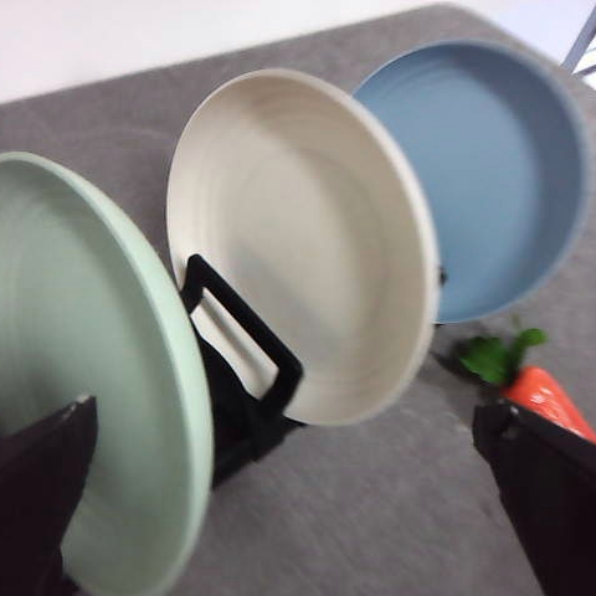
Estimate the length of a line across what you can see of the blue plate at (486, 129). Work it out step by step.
Physical size ~ 18.5 cm
Edge pixels: (443, 44), (534, 287)
Size in pixels = sqrt((534 - 443)**2 + (287 - 44)**2) = 259 px
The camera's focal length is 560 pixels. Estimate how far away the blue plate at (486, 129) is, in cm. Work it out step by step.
Depth = focal length * physical size / size in pixels = 560 * 18.5 / 259 = 40.0 cm
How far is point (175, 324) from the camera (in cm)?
19.0
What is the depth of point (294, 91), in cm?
29.1
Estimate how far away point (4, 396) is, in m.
0.295
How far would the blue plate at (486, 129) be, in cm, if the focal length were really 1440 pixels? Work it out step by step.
Depth = focal length * physical size / size in pixels = 1440 * 18.5 / 259 = 102.9 cm
